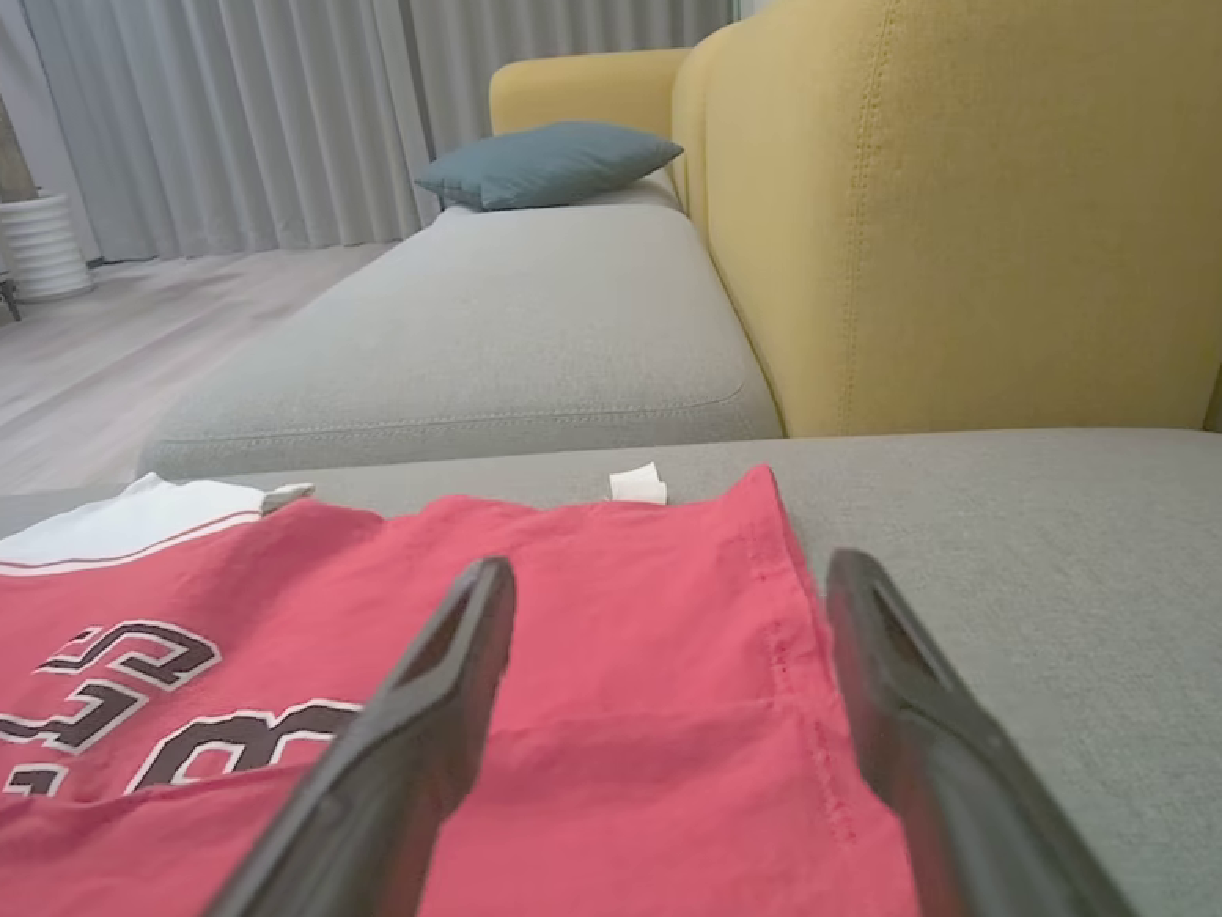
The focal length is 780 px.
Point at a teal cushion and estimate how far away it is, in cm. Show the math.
Pixel: (551, 165)
Edge pixels: (430, 191), (669, 140)
Size in the image = √((669 - 430)² + (191 - 140)²) = 244 px
Physical size ≈ 54.0 cm
Depth = focal length · physical size / size in the image = 780 · 54.0 / 244 = 172.6 cm
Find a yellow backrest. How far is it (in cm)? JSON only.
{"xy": [977, 129], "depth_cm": 47.8}
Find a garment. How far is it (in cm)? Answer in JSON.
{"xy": [669, 876], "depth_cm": 19.2}
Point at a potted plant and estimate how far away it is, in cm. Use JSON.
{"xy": [33, 213], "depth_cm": 278.2}
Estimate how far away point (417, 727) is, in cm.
8.2
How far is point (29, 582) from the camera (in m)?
0.34
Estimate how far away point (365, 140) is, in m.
3.39
